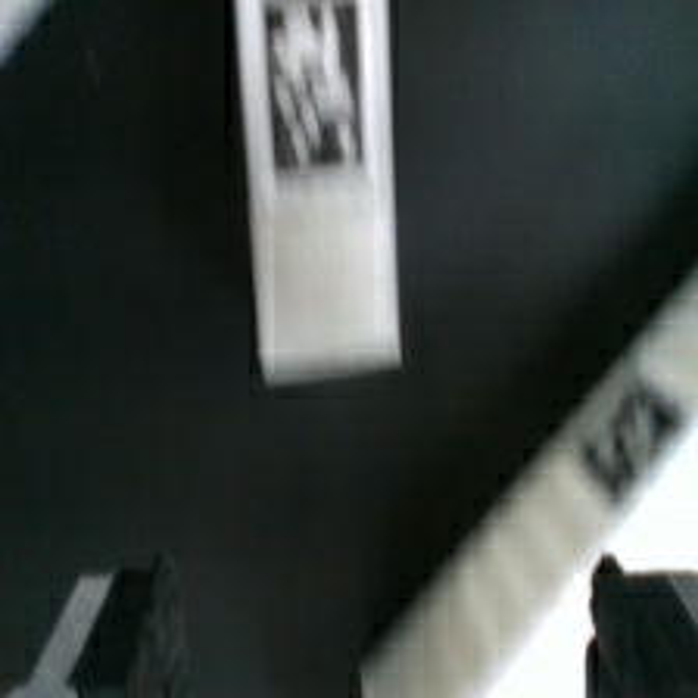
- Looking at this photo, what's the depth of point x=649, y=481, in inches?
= 4.6
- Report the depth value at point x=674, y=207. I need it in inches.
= 5.6
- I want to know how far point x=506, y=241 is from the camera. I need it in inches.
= 5.5
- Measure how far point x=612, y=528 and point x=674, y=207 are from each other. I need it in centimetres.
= 6.1
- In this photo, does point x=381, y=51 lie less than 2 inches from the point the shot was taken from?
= No.
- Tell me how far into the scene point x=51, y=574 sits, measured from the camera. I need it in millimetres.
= 139
